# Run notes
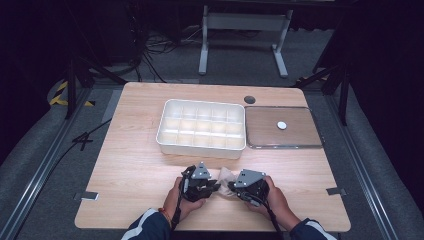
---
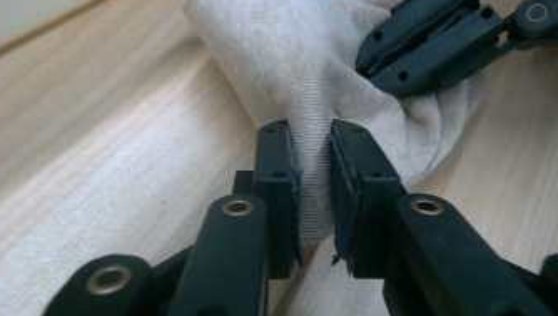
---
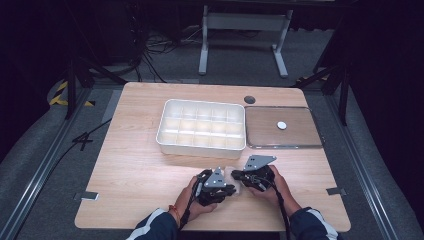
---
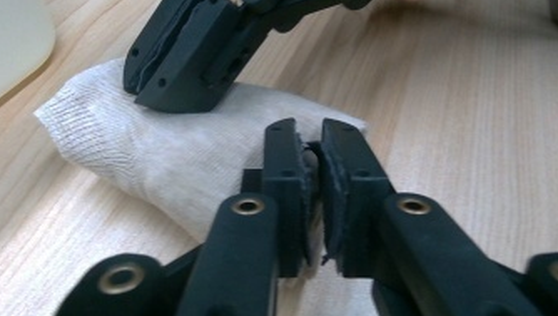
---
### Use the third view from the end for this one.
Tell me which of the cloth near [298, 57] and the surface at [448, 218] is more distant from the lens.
the cloth near [298, 57]

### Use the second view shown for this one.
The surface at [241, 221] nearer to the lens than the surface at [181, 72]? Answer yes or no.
yes

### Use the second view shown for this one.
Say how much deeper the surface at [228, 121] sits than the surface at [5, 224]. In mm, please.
approximately 27 millimeters

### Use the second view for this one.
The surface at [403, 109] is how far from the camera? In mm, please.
approximately 107 millimeters

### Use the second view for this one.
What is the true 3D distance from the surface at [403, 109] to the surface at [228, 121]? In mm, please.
approximately 57 millimeters

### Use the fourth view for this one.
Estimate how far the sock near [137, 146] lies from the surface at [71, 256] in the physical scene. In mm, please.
approximately 44 millimeters

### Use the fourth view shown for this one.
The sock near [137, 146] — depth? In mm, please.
approximately 97 millimeters

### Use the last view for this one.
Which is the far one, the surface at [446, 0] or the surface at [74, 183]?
the surface at [446, 0]

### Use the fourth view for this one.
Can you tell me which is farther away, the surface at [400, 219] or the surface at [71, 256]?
the surface at [71, 256]

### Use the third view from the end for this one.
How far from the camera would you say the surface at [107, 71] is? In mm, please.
approximately 126 millimeters

